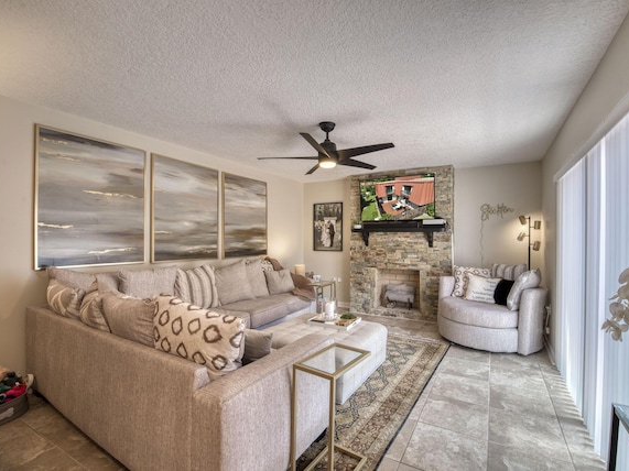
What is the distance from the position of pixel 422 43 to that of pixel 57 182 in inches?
134

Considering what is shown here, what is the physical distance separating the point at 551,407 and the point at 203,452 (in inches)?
105

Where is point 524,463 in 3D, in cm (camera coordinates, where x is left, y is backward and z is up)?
(-129, -175, -140)

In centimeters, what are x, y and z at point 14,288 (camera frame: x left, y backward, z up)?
(264, -274, -47)

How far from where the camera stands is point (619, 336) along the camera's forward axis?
89 centimetres

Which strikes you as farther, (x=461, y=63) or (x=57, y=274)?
(x=57, y=274)

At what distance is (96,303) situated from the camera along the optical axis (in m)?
2.00

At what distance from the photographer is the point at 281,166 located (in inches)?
196

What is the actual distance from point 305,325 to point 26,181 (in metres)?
2.92

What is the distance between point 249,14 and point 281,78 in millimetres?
642

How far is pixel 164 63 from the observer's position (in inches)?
82.1

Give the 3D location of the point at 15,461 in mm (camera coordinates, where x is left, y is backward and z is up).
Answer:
(1830, -1906, -1393)

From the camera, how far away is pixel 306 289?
4.74 m

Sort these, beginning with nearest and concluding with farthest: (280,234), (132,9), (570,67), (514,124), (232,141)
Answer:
(132,9) → (570,67) → (514,124) → (232,141) → (280,234)

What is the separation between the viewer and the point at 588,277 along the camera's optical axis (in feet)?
6.56

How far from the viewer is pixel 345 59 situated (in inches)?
78.2

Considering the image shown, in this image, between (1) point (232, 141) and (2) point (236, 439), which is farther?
(1) point (232, 141)

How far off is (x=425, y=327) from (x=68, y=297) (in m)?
4.34

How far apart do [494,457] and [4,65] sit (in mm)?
4232

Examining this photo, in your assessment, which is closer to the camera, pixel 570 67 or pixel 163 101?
pixel 570 67

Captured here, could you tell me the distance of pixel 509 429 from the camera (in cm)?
207

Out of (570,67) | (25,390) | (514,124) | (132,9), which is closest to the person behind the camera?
(132,9)

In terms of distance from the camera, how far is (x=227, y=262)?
4.65 meters
